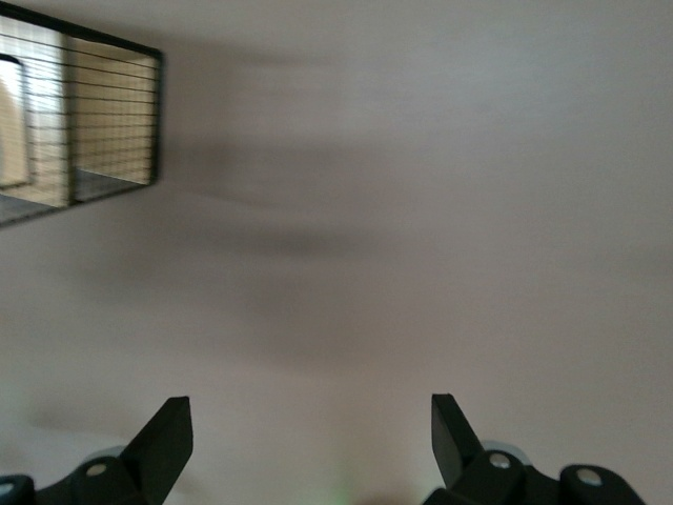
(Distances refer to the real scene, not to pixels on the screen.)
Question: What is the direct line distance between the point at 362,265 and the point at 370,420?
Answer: ~24.5 centimeters

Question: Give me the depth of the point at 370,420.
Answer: ~60.3 centimeters

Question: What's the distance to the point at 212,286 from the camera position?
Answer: ~56.9 centimeters

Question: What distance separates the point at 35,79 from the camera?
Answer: ~34.6 centimeters

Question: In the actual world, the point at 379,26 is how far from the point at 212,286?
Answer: ~38.8 centimeters

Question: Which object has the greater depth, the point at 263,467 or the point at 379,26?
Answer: the point at 263,467

